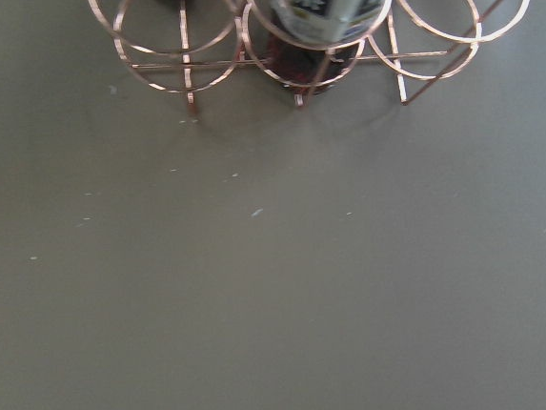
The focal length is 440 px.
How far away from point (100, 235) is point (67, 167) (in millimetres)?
61

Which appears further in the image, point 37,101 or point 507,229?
point 507,229

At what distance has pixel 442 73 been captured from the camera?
1.231ft

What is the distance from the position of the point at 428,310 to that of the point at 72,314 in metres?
0.278

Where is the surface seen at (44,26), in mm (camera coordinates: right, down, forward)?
(-188, -147, 358)

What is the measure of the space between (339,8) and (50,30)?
0.822 feet

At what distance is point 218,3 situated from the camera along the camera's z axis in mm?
376

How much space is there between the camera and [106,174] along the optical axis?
34.9cm

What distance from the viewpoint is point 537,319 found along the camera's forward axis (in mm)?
370

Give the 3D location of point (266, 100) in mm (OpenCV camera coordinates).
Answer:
(-6, -87, 370)

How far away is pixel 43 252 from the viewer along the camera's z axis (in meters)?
0.337

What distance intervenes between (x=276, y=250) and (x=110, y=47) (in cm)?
21.6

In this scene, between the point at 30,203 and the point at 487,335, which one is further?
the point at 487,335

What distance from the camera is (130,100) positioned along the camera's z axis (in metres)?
0.359

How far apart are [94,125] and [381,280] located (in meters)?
0.263

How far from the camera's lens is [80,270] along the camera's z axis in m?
0.338

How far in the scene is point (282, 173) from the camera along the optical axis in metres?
0.364

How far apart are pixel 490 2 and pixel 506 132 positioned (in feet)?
0.396

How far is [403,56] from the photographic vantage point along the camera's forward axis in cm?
38.3

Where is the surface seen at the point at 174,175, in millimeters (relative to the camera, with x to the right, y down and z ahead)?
(-79, -23, 355)

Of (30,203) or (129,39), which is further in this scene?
(129,39)
